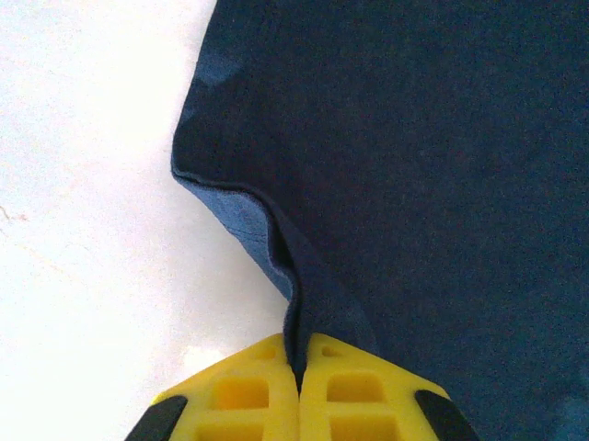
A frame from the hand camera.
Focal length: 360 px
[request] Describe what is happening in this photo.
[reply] A yellow gripper at the bottom is pinching the edge of a piece of dark blue fabric. The fabric lies over a pale surface and covers most of the right side of the view, with a fold raised where it is held.
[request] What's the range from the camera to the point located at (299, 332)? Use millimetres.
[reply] 81 mm.
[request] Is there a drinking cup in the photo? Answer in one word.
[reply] No
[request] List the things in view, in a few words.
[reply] Yellow gripper fingers, dark blue fabric, pale surface
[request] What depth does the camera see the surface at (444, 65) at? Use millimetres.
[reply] 150 mm.
